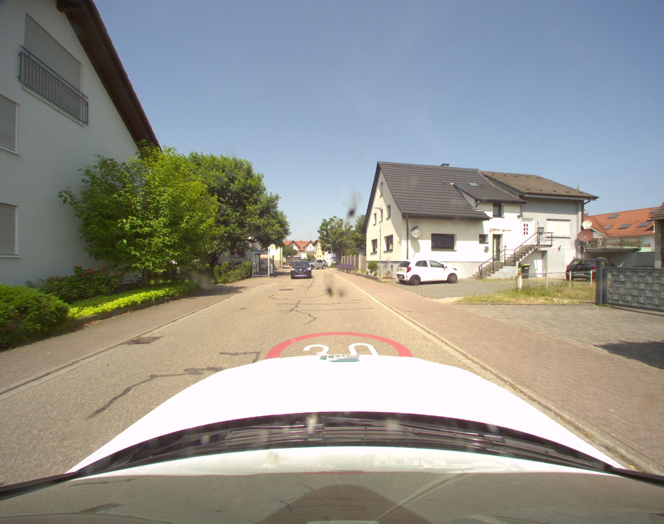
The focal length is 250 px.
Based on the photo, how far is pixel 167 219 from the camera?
29.9ft

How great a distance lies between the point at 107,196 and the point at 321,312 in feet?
26.1

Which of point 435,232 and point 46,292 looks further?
point 435,232

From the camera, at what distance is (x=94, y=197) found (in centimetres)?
841

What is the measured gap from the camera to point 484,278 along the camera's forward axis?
16686 millimetres

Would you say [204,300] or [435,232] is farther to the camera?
[435,232]

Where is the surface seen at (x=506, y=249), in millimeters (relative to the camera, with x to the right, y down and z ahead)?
(12547, -816, 18383)

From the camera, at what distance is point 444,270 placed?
14.5m

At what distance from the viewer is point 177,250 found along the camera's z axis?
31.3 ft

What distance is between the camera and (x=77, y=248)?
28.1ft

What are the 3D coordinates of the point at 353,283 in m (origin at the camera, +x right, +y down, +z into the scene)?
(1.11, 1.45, 16.09)

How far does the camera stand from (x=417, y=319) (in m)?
6.27

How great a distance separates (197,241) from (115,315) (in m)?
4.30

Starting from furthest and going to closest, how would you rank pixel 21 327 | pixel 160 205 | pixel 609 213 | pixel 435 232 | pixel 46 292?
pixel 609 213 > pixel 435 232 > pixel 160 205 > pixel 46 292 > pixel 21 327

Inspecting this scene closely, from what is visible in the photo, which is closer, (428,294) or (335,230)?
(428,294)

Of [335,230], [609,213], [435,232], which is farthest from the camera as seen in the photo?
[609,213]

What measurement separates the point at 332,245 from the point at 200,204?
1661 inches

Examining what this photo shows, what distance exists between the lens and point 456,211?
17.2 m

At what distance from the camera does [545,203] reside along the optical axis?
1916 centimetres

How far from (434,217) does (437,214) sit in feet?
1.29

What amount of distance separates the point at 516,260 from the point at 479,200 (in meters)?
4.86

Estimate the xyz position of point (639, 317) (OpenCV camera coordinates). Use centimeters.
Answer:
(793, 146, 651)

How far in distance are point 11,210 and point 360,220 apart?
166ft
